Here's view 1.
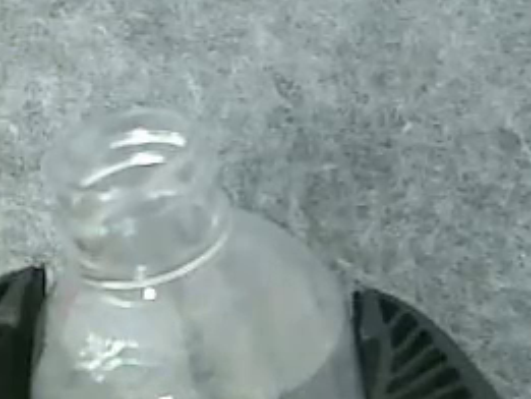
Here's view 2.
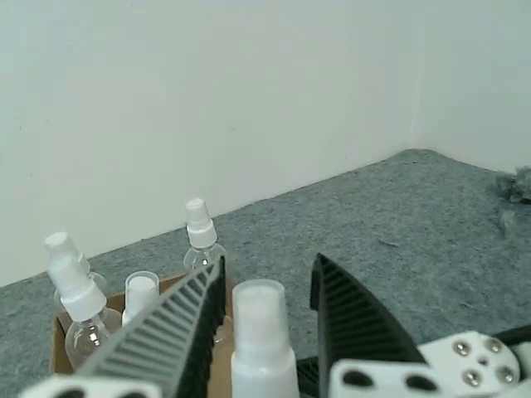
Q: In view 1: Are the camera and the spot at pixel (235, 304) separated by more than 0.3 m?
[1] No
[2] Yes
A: 1
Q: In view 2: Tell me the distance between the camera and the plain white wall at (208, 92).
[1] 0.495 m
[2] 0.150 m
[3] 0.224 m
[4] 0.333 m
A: 1
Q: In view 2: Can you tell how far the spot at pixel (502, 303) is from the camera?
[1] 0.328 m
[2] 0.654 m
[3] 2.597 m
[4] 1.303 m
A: 1
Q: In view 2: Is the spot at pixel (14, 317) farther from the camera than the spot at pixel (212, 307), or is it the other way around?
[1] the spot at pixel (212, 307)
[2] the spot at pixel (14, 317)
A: 2
